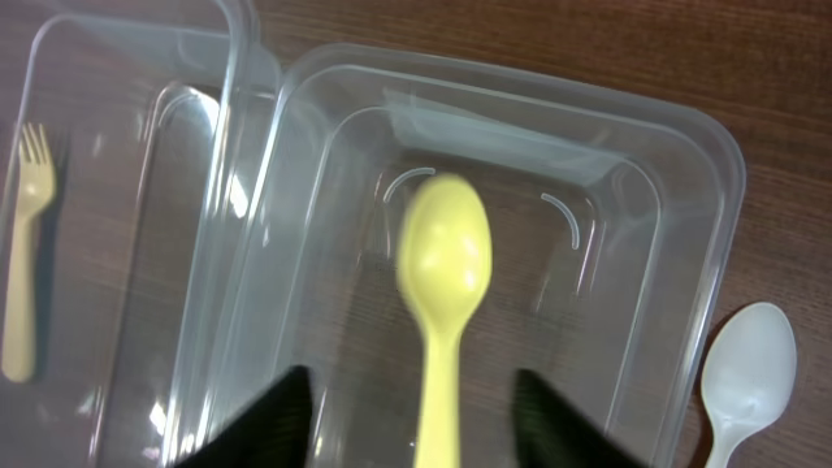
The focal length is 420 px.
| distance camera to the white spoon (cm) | 19.0 |
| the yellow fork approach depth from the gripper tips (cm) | 17.3 |
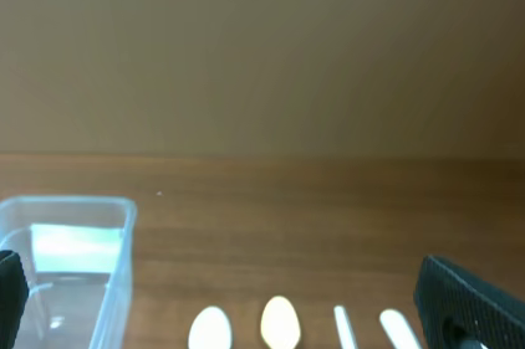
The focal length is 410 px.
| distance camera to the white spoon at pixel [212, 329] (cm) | 36.2 |
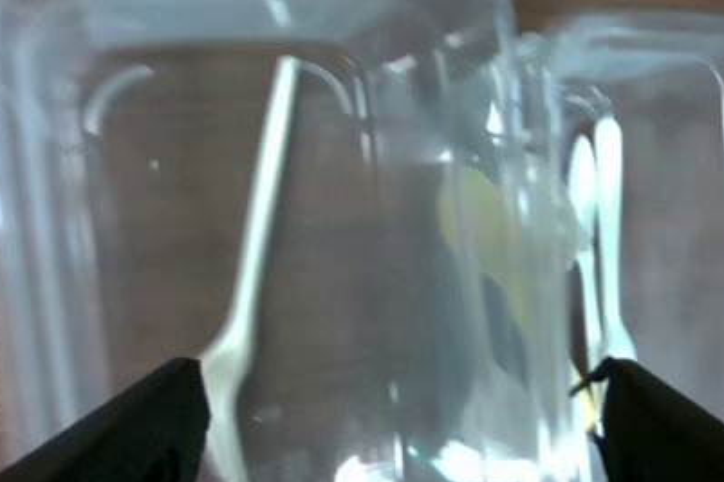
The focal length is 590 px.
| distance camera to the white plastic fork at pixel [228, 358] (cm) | 23.3 |
